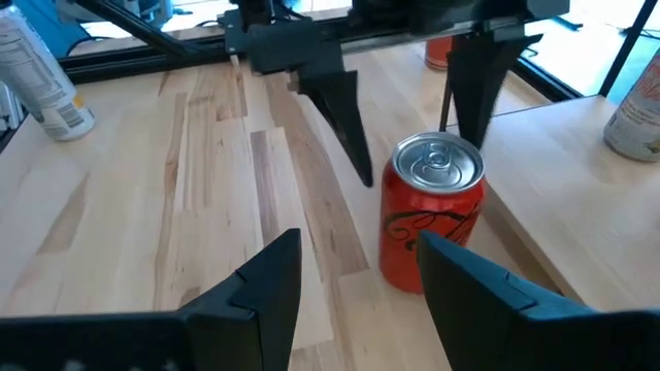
- What's the lateral misalignment of the slim can @ (434,190) relative to the jaws? No need to be exact. Reply in plain English.
- Seen from the wrist camera, the slim can @ (434,190) is offset from the fingertips by 5 centimetres right.
- What is the depth gap between the gripper fingertips and the slim can @ (434,190), along the approach direction only? No need to be exact. Reply in plain English.
- Ignoring sideways offset, the slim can @ (434,190) is ahead of the fingertips along the gripper's pointing direction by 9 centimetres.
